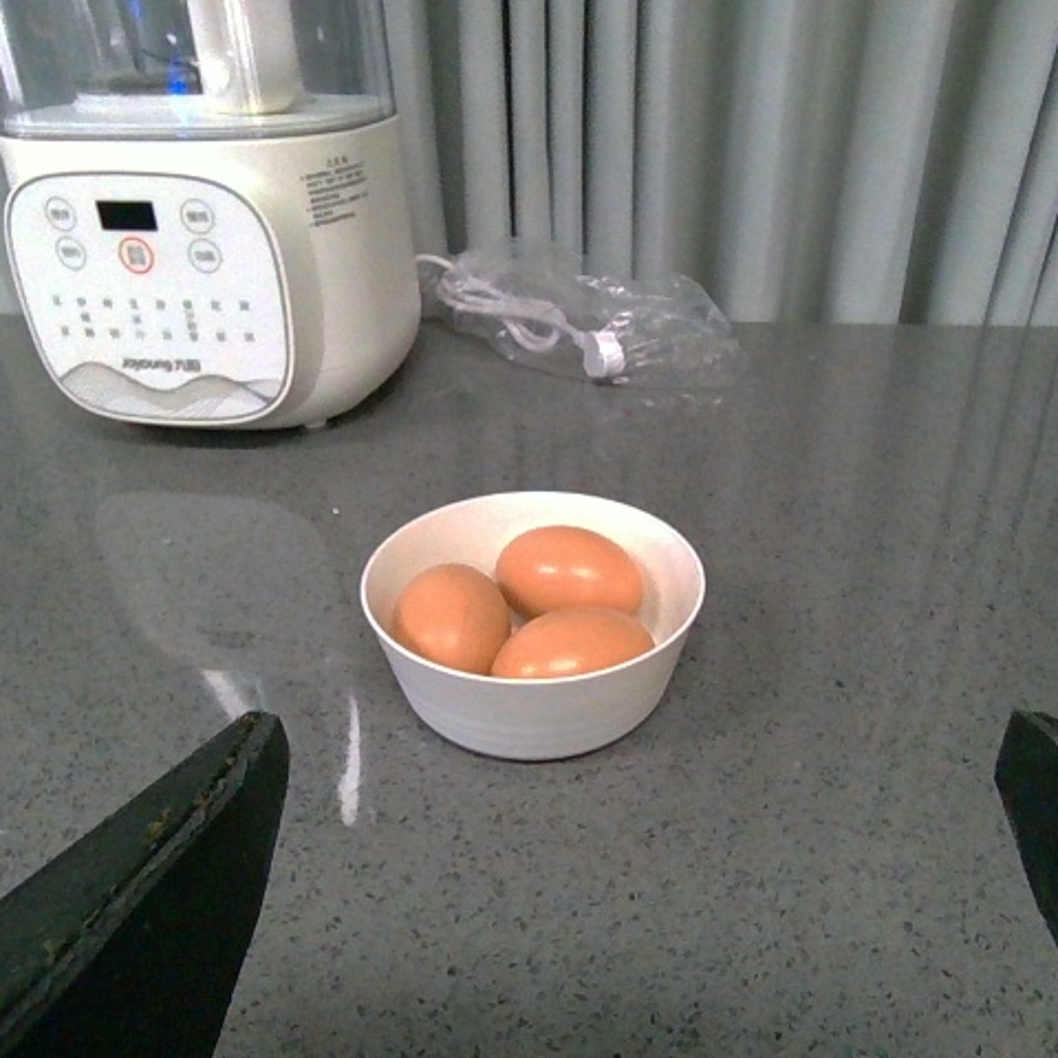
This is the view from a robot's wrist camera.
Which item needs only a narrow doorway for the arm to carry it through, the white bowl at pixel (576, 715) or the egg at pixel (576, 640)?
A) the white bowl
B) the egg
B
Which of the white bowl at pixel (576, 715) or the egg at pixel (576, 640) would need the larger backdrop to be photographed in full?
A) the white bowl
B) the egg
A
